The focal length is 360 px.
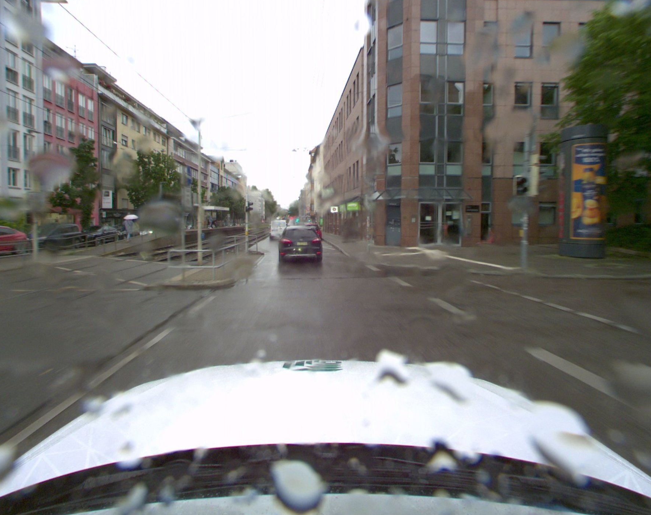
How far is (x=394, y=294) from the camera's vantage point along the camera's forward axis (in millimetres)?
7982

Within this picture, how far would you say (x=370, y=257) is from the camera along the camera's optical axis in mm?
15453

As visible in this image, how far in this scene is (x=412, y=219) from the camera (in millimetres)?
20005

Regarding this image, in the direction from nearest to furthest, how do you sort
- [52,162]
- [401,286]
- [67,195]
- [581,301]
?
[581,301] → [401,286] → [52,162] → [67,195]

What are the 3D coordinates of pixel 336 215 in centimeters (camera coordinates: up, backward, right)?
(498, -4218, 116)

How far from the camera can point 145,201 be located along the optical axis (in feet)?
140

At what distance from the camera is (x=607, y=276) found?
971 centimetres

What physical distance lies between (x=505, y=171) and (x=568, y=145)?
22.3ft

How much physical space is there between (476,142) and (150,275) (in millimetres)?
17776

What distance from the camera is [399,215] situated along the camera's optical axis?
20602 millimetres

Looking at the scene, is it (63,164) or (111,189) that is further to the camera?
(111,189)

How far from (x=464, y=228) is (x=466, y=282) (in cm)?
1238

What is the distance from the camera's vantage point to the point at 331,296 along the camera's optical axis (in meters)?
7.80

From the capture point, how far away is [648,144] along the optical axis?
42.2ft

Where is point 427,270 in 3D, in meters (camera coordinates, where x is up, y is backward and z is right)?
(-0.36, -11.66, 3.22)

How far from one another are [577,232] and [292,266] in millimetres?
10581

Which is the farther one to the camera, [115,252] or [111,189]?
[111,189]

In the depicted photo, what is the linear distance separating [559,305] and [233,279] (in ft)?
24.1

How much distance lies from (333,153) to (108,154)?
88.9 feet

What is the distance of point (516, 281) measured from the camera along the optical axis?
8946 mm

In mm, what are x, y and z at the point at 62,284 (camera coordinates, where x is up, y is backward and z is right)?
(-707, -9342, -7038)

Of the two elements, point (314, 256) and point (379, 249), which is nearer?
point (314, 256)

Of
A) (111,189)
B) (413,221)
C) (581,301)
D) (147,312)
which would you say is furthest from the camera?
(111,189)
